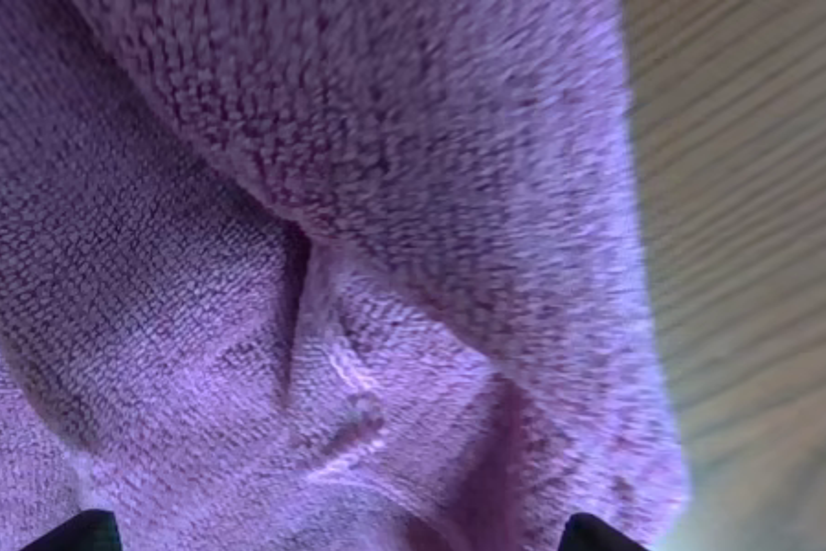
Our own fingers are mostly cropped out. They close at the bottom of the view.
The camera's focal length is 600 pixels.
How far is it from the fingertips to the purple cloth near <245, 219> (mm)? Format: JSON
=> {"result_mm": 63}
